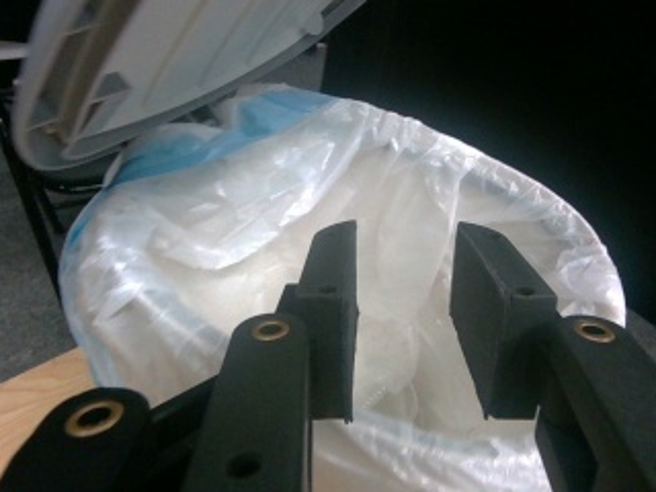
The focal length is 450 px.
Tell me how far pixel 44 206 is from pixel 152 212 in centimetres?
113.0

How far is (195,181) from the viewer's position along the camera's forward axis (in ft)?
0.663

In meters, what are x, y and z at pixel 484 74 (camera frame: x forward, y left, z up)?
(0.502, -0.183, 0.199)

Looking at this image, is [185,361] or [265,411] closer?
[265,411]

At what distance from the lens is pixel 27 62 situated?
94mm

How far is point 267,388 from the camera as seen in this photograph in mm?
61

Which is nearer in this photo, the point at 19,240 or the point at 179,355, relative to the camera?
the point at 179,355

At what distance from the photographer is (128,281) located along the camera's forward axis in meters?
0.149

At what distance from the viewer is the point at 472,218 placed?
26.0 centimetres

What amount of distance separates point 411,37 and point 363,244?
0.373m

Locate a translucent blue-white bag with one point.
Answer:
(269, 255)

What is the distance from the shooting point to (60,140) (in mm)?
134

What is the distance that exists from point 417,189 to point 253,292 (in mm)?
117

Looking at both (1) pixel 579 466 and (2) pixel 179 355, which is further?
(2) pixel 179 355

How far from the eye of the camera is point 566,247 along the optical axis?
0.214 metres

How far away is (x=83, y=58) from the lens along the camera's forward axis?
0.099m

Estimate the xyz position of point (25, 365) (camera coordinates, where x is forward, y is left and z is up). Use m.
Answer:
(1.011, 0.654, -0.261)

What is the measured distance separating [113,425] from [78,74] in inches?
3.23
